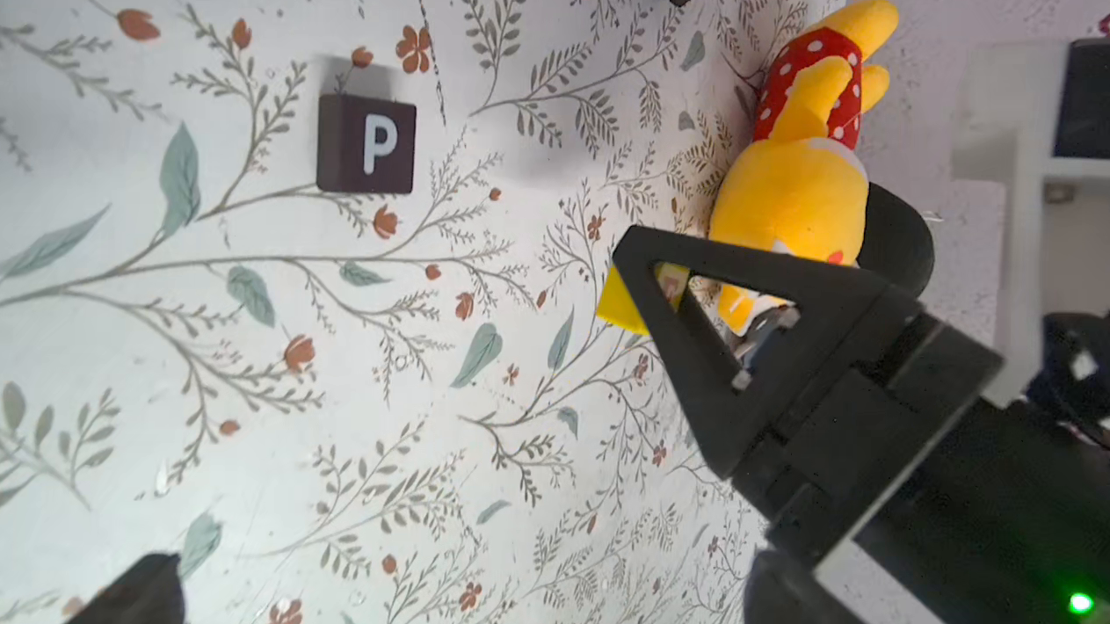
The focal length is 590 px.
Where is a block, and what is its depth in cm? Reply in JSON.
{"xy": [364, 153], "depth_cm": 19.2}
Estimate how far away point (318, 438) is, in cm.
21.3
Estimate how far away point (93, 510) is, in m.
0.17
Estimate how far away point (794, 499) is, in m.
0.15
